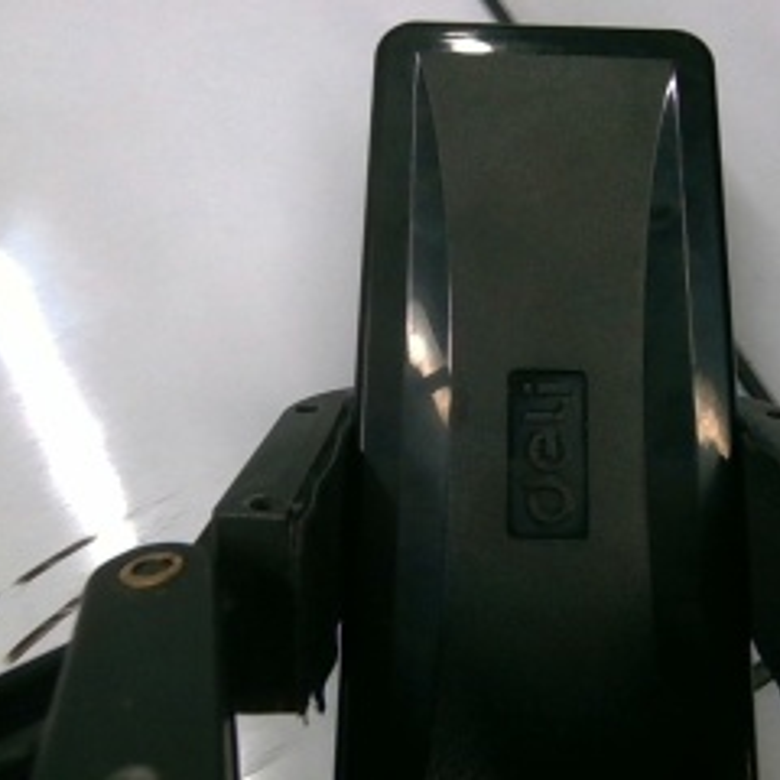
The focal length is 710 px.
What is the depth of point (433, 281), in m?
0.082
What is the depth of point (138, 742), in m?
0.043
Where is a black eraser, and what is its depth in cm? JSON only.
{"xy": [544, 391], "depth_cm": 7.9}
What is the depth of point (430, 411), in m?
0.079
